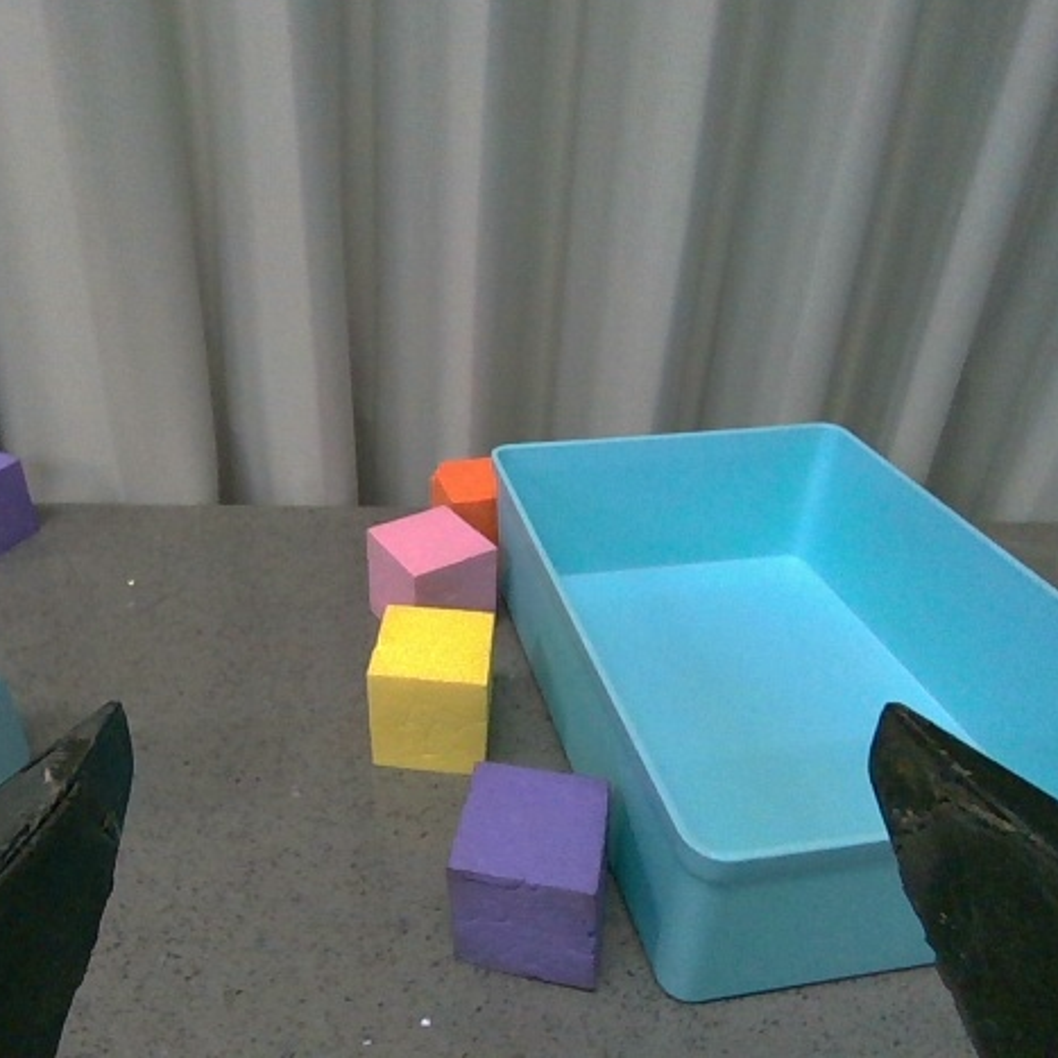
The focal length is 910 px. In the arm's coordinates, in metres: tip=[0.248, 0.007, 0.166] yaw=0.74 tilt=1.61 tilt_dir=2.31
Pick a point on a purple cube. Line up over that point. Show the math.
Purple cube: at (526, 864)
Spot straight below the gripper: below the image
Offset right in the image ≈ 0.031 m
Offset up in the image ≈ 0.166 m
Image right, in the arm's axes = (cos(yaw), sin(yaw)) = (cos(0.74), sin(0.74)) = (0.738, 0.674)
Image up, in the arm's axes = (-sin(yaw), cos(yaw)) = (-0.674, 0.738)
Move = offset right × image right + offset up × image up = 0.031 × (0.738, 0.674) + 0.166 × (-0.674, 0.738) = (-0.089, 0.143) m
Goal = tip + move = (0.248, 0.007) + (-0.089, 0.143) = (0.159, 0.150) m
Distance to move = √((-0.089)² + 0.143²) = 0.168 m
Lined up before moving (within 0.02 m)? 0.168 ≥ 0.02, so no
